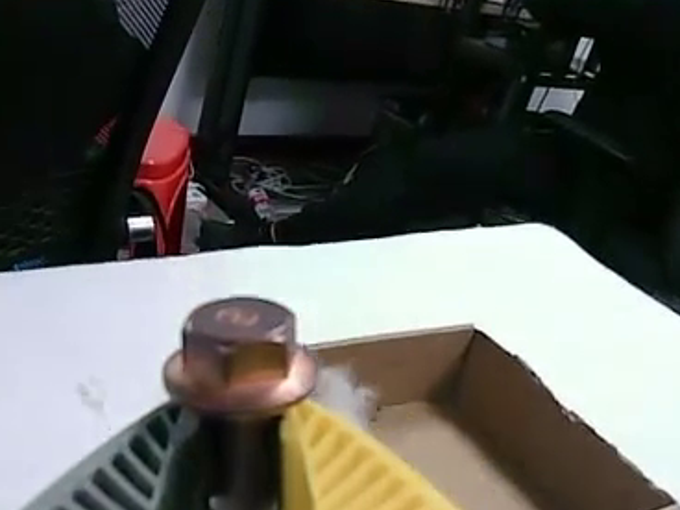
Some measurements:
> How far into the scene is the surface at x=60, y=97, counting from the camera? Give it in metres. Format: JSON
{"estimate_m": 0.604}
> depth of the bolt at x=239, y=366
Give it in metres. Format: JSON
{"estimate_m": 0.111}
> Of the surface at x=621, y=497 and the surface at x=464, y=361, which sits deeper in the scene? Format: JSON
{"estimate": "surface at x=464, y=361"}
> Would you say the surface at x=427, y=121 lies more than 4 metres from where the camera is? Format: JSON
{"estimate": false}
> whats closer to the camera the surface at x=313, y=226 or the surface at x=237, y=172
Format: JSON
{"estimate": "surface at x=313, y=226"}
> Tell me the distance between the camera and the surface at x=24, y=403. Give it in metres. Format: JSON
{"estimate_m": 0.394}
